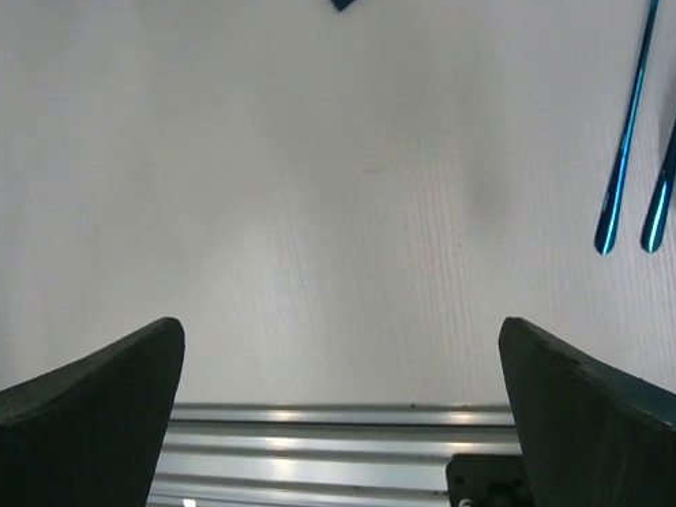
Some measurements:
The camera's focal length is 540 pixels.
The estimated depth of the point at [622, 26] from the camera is 30 centimeters.
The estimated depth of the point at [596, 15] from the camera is 30 centimeters.
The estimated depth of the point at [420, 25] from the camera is 33 centimeters.
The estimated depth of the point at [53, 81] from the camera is 44 centimeters.
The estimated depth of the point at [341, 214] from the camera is 38 centimeters.
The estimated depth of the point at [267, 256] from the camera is 41 centimeters.
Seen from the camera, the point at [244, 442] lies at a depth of 45 centimeters.
